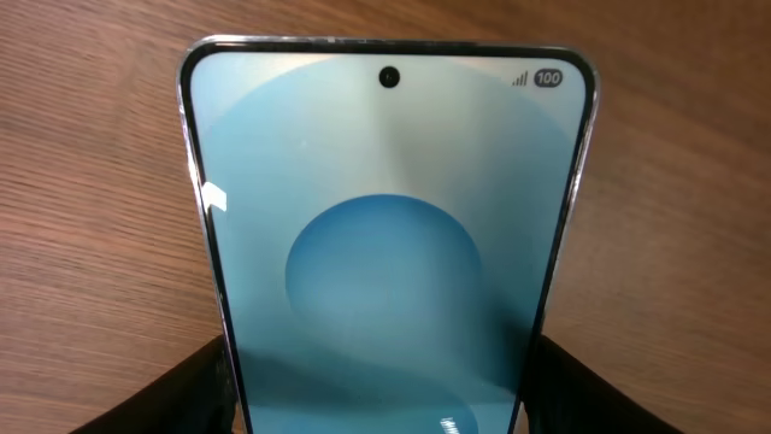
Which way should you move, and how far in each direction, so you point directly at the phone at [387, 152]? 0.1 centimetres to the right, 5.2 centimetres up
